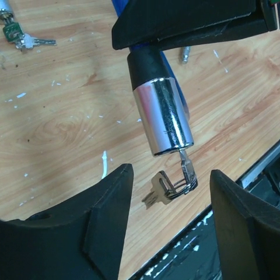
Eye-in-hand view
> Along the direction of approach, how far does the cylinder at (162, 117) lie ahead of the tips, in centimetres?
0.9 cm
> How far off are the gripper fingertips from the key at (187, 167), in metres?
0.018 m
